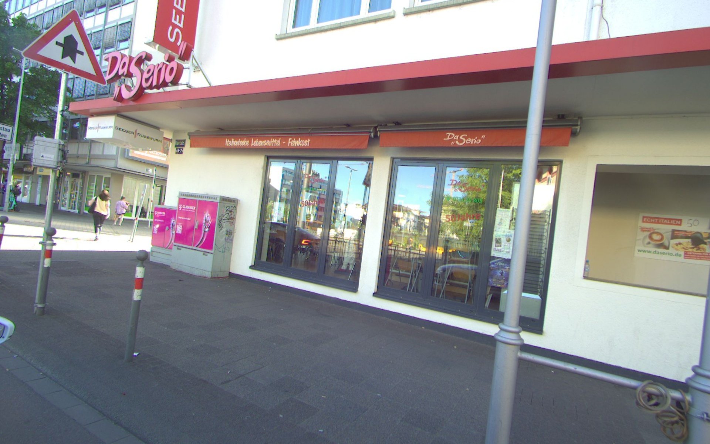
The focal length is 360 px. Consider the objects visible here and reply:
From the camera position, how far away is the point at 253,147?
24.6ft

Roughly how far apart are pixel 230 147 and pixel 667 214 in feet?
27.2

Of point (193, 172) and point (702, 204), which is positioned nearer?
point (702, 204)

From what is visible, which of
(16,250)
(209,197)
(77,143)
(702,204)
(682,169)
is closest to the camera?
(682,169)

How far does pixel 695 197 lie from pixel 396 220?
4.87 meters

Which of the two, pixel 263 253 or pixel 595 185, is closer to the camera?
pixel 595 185

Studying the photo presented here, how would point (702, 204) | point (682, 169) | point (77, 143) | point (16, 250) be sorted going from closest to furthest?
point (682, 169)
point (702, 204)
point (16, 250)
point (77, 143)

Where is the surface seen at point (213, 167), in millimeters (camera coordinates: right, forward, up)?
(-3404, 8700, 1473)

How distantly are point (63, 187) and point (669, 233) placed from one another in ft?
116

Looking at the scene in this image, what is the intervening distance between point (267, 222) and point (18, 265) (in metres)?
4.68

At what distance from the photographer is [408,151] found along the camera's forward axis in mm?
6249

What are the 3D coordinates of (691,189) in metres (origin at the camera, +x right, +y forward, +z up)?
(5.50, 6.00, 0.68)

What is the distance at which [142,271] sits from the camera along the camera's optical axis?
7.73 m

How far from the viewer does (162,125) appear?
8964 millimetres

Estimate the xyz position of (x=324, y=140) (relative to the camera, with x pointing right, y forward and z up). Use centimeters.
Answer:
(-59, 668, 161)

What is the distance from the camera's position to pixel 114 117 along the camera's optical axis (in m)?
8.57

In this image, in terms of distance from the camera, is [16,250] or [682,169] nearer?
[682,169]

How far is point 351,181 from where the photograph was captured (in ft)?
53.9

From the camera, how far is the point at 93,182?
26517mm

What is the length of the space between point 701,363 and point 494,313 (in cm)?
234

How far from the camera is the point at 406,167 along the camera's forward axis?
21.1 feet

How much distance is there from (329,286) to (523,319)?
332cm

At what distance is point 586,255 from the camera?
493 cm
